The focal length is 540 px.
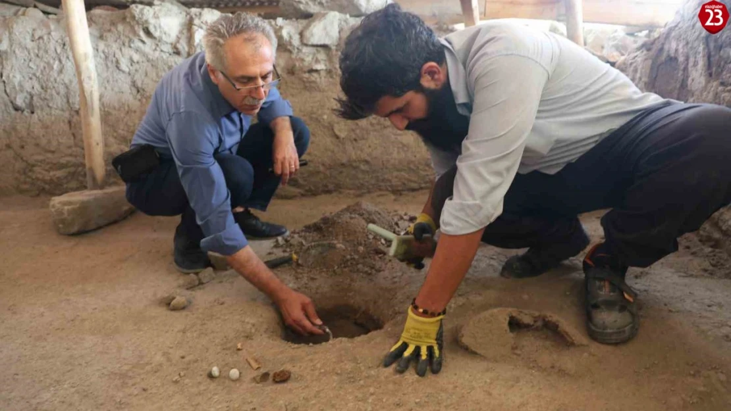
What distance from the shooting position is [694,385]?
1481 mm

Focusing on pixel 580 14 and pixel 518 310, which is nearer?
pixel 518 310

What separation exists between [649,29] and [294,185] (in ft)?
9.82

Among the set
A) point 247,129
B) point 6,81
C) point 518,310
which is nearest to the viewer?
point 518,310

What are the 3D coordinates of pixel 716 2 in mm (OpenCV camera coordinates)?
(1510, -877, 2336)

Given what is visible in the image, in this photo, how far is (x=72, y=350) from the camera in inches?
69.4

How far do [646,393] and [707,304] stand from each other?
0.55 m

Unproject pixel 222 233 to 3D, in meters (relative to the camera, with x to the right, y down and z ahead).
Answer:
(-0.50, 0.10, 1.91)

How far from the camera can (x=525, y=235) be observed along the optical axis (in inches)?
78.7

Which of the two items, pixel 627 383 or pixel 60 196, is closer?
pixel 627 383

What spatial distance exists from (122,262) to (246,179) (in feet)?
2.38

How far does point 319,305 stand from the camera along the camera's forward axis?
2193 mm

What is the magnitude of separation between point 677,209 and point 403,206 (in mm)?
1679

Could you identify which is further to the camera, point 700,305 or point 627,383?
point 700,305

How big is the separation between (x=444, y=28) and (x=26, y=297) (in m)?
2.62

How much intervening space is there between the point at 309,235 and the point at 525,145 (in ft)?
4.37

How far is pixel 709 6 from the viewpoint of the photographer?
237 cm

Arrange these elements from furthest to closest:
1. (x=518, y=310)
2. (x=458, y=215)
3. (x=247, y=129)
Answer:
(x=247, y=129)
(x=518, y=310)
(x=458, y=215)

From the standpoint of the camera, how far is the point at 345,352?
5.54ft

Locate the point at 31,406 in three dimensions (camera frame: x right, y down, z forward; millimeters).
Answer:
(-916, 553, 1489)

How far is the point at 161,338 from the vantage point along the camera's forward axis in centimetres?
183

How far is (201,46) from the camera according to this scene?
10.3 feet

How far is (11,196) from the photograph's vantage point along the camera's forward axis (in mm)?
3189
